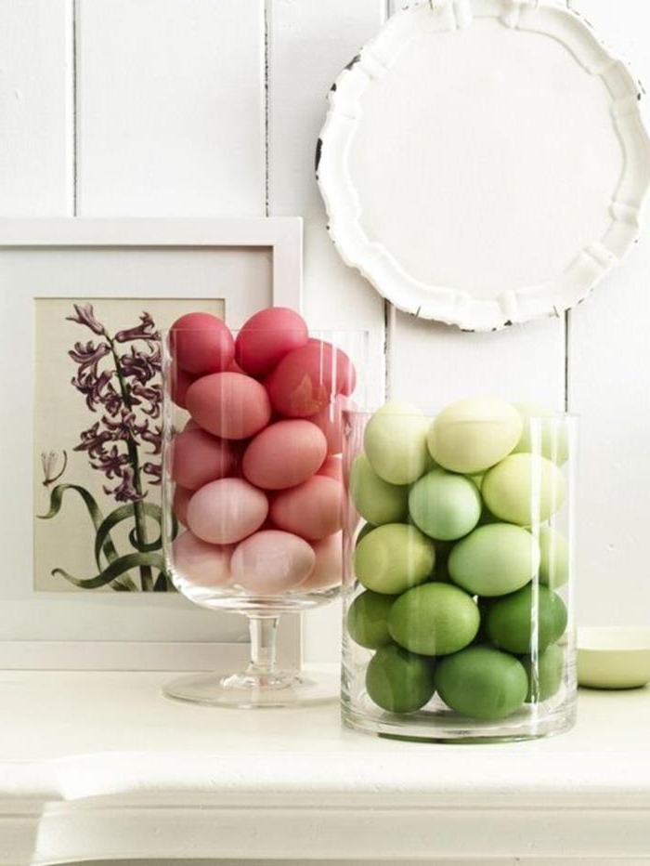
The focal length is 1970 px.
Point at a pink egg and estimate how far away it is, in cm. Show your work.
Pixel: (309, 379)
Edge pixels: (271, 402), (347, 357)
Span in pixels = √((347 - 271)² + (402 - 357)²) = 88 px
Physical span ≈ 5.9 cm
Depth = focal length · physical span / span in pixels = 1970 · 5.9 / 88 = 132.1 cm
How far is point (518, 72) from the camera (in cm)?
148.1
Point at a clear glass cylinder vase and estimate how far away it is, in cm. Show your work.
Pixel: (459, 572)
Edge pixels: (456, 740), (461, 402)
Span in pixels = √((461 - 456)² + (740 - 402)²) = 338 px
Physical span ≈ 20.5 cm
Depth = focal length · physical span / span in pixels = 1970 · 20.5 / 338 = 119.5 cm
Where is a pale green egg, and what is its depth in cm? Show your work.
Pixel: (474, 435)
Edge pixels: (429, 451), (520, 417)
Span in pixels = √((520 - 429)² + (451 - 417)²) = 97 px
Physical span ≈ 5.9 cm
Depth = focal length · physical span / span in pixels = 1970 · 5.9 / 97 = 119.8 cm
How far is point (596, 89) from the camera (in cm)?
147.8
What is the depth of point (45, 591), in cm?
146.5
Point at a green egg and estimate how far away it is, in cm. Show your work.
Pixel: (434, 620)
Edge pixels: (388, 623), (479, 617)
Span in pixels = √((479 - 388)² + (623 - 617)²) = 91 px
Physical span ≈ 5.5 cm
Depth = focal length · physical span / span in pixels = 1970 · 5.5 / 91 = 119.1 cm
